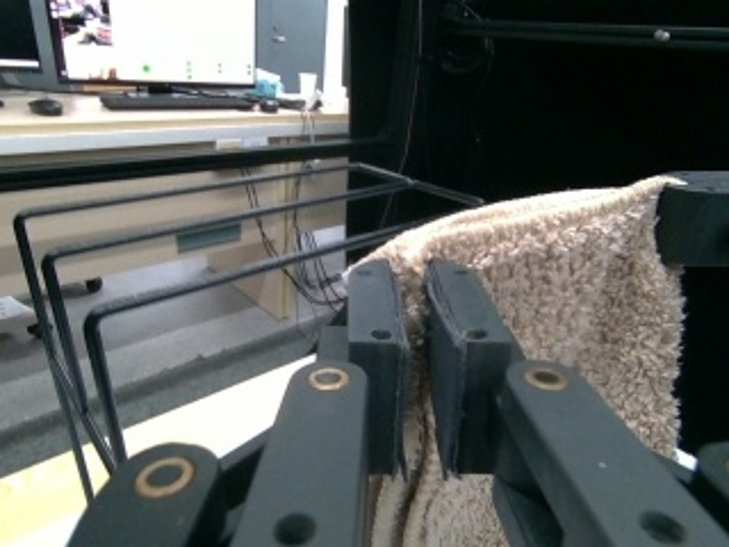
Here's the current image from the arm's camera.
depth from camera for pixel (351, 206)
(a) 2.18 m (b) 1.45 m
(b)
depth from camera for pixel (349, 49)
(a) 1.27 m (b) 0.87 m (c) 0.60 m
(a)
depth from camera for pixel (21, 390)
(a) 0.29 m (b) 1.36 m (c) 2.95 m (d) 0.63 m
(b)
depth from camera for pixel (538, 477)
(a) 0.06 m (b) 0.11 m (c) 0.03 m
(a)
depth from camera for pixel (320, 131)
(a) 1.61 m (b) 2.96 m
(a)
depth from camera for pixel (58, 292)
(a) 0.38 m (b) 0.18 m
(b)
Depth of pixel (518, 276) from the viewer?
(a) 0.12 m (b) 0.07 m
(a)
